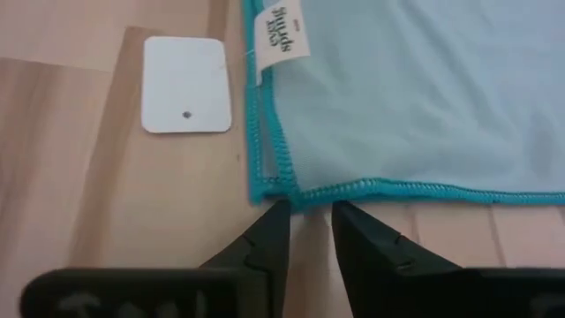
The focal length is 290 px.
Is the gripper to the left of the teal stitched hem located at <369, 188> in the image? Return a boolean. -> True
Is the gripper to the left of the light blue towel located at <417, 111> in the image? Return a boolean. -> True
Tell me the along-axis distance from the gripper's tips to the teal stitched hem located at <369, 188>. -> About 11 mm
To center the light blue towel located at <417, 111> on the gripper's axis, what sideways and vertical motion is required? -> Right 59 mm; up 27 mm
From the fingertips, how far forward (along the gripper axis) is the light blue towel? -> About 52 mm
